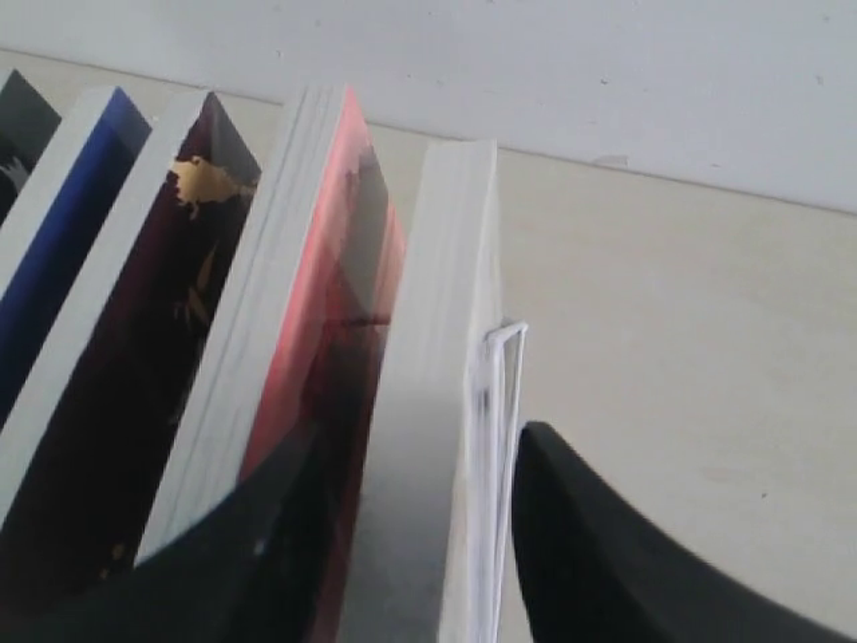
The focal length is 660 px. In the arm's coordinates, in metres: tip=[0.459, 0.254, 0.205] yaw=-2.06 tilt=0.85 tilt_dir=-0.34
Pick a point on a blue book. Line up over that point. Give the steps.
Blue book: pixel (55, 220)
Going straight down, the gripper lands at: (422, 469)
Error right in the picture ≈ -0.098 m
Error up in the picture ≈ 0.067 m
Picture right, in the arm's axes = (cos(yaw), sin(yaw)) = (cos(-2.06), sin(-2.06)) = (-0.470, -0.883)
Picture up, in the arm's axes = (-sin(yaw), cos(yaw)) = (0.883, -0.470)
Move = error right * picture right + error up * picture up = -0.098 * (-0.470, -0.883) + 0.067 * (0.883, -0.470) = (0.105, 0.055) m
Goal = tip + move = (0.459, 0.254) + (0.105, 0.055) = (0.564, 0.309) m
Distance to move = sqrt(0.105^2 + 0.055^2) = 0.119 m
Already lined up (within 0.02 m)? 0.119 >= 0.02, so no
